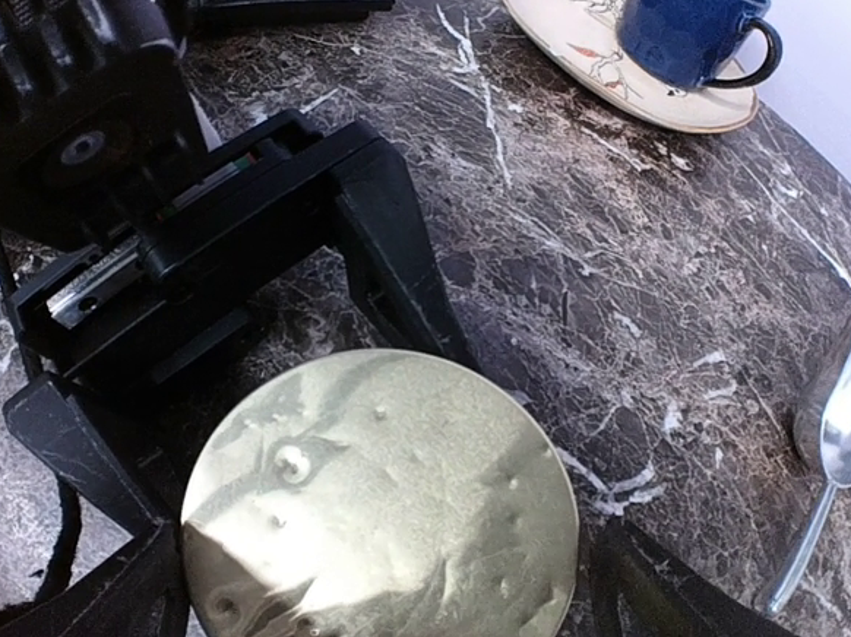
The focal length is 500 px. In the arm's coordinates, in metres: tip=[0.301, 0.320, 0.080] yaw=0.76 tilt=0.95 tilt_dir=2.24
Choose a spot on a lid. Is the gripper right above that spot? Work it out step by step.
Lid: at (380, 510)
Where the gripper would land: (389, 553)
Gap right in the picture ≈ -0.003 m
Gap up in the picture ≈ 0.008 m
Picture right, in the arm's axes = (cos(yaw), sin(yaw)) = (cos(0.76), sin(0.76)) = (0.725, 0.689)
Picture up, in the arm's axes = (-sin(yaw), cos(yaw)) = (-0.689, 0.725)
Move = gap right × picture right + gap up × picture up = -0.003 × (0.725, 0.689) + 0.008 × (-0.689, 0.725) = (-0.008, 0.004) m
New position = tip + move = (0.301, 0.320) + (-0.008, 0.004) = (0.293, 0.324) m
Distance to move = √((-0.008)² + 0.004²) = 0.009 m
Lined up (within 0.02 m)? 0.009 < 0.02, so yes
